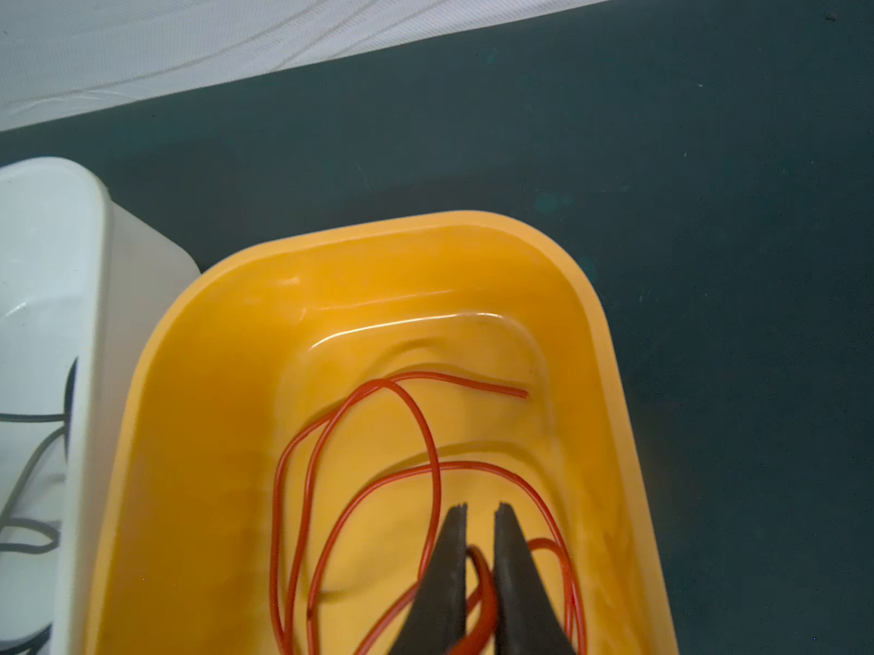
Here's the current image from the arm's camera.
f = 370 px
Q: displacement to the yellow bin at 608,352, fingertip origin, gripper axes
(in centimeters) No need to be exact.
A: right by 4, then up by 3, then forward by 3
